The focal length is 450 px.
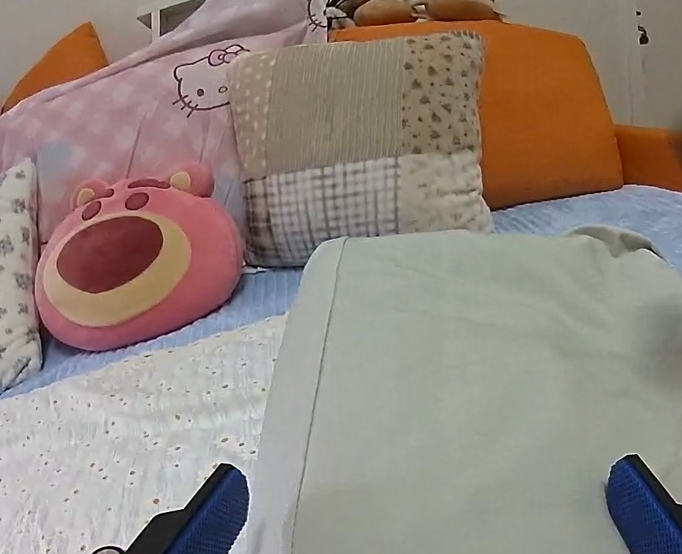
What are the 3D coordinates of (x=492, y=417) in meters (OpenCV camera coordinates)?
(0.051, 0.048, 0.143)

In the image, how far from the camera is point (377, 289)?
0.753 feet

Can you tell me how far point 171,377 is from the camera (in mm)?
449

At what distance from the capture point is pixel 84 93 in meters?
0.729

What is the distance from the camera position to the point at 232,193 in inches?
29.03

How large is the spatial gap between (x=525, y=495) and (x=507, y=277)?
142mm

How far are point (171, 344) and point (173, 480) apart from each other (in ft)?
0.951

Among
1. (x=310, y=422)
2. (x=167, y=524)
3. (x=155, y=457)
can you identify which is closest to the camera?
(x=167, y=524)

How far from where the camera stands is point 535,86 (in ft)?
2.548

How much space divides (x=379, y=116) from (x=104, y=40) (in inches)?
33.25

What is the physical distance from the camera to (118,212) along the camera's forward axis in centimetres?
60.0

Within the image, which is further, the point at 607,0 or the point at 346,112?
the point at 607,0

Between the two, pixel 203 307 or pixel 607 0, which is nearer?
pixel 203 307

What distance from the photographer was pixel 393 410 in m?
0.152

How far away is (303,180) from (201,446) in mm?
415

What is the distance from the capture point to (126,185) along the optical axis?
2.091ft

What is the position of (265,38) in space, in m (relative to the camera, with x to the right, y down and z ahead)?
(-0.166, -0.473, 0.805)

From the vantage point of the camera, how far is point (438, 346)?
0.185 m

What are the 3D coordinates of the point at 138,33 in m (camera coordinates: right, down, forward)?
(-0.532, -0.620, 0.944)

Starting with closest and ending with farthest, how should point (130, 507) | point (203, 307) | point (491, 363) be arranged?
1. point (491, 363)
2. point (130, 507)
3. point (203, 307)

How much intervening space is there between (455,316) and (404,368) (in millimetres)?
46

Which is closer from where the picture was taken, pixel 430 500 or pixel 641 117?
pixel 430 500

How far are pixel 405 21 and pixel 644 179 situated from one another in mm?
600
